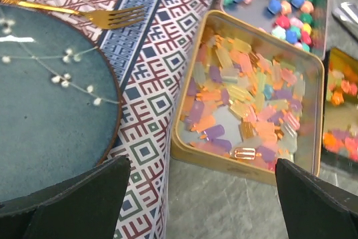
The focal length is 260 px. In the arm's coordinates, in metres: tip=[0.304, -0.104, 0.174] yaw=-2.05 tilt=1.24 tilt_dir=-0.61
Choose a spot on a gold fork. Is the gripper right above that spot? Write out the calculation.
Gold fork: at (100, 15)
Going straight down, the gripper lands at: (159, 190)
Error right in the picture ≈ -0.090 m
Error up in the picture ≈ 0.207 m
Picture right, in the arm's axes = (cos(yaw), sin(yaw)) = (cos(-2.05), sin(-2.05)) = (-0.461, -0.887)
Picture up, in the arm's axes = (-sin(yaw), cos(yaw)) = (0.887, -0.461)
Move = error right × picture right + error up × picture up = -0.090 × (-0.461, -0.887) + 0.207 × (0.887, -0.461) = (0.225, -0.016) m
Target = tip + move = (0.304, -0.104) + (0.225, -0.016) = (0.529, -0.120) m
Length of the move = √(0.225² + (-0.016)²) = 0.226 m
Lined up (within 0.02 m)? 0.226 ≥ 0.02, so no
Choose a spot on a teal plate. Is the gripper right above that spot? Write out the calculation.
Teal plate: at (46, 97)
Going straight down, the gripper lands at: (159, 190)
Error right in the picture ≈ -0.123 m
Error up in the picture ≈ 0.088 m
Picture right, in the arm's axes = (cos(yaw), sin(yaw)) = (cos(-2.05), sin(-2.05)) = (-0.461, -0.887)
Picture up, in the arm's axes = (-sin(yaw), cos(yaw)) = (0.887, -0.461)
Move = error right × picture right + error up × picture up = -0.123 × (-0.461, -0.887) + 0.088 × (0.887, -0.461) = (0.135, 0.069) m
Target = tip + move = (0.304, -0.104) + (0.135, 0.069) = (0.439, -0.035) m
Length of the move = √(0.135² + 0.069²) = 0.152 m
Lined up (within 0.02 m)? 0.152 ≥ 0.02, so no
